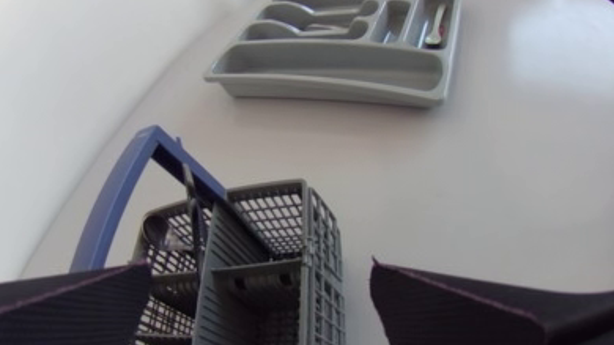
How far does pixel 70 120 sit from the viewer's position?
0.566m

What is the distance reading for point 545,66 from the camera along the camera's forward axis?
0.389 metres

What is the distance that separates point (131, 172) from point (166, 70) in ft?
2.109

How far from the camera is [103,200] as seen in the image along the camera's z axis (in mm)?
161

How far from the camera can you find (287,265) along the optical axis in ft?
0.771

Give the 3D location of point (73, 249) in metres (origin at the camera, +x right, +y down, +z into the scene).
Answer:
(-0.373, 0.125, 0.477)

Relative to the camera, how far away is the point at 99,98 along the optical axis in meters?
0.616

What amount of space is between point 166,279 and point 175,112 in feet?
1.377

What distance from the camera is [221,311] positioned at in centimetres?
24.0

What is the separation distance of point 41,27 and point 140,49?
23.5 cm

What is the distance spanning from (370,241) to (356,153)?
113mm

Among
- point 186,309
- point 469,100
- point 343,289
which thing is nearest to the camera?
point 186,309

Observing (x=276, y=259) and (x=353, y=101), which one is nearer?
(x=276, y=259)

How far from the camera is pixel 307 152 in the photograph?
0.435 meters

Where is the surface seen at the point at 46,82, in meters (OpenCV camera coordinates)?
(-0.467, -0.170, 0.509)

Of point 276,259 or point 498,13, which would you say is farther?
point 498,13

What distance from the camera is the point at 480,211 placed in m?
0.316
